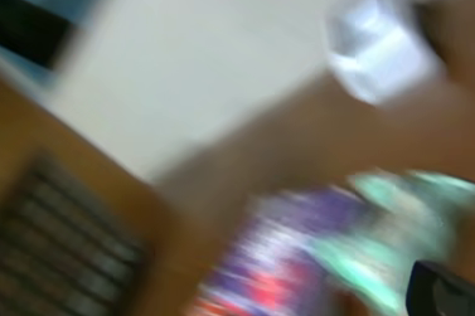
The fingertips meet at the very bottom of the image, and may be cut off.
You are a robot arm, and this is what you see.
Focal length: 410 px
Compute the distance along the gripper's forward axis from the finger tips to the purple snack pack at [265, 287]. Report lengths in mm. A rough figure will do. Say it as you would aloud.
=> One hundred eighty-seven millimetres
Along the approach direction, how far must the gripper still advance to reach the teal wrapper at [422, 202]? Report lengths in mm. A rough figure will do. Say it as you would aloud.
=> One hundred seventy-three millimetres
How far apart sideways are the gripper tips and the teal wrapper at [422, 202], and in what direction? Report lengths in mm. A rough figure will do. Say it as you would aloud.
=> Right one hundred sixty millimetres
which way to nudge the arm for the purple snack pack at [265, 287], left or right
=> Right
